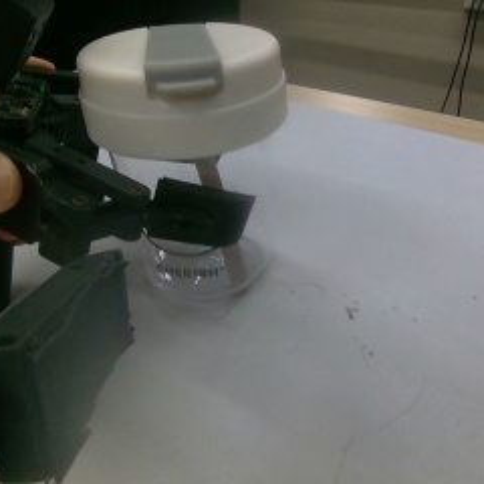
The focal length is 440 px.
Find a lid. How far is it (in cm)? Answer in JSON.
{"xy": [184, 93], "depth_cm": 14.2}
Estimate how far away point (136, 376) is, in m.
0.18
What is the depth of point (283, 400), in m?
0.17
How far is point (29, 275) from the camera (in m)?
0.24
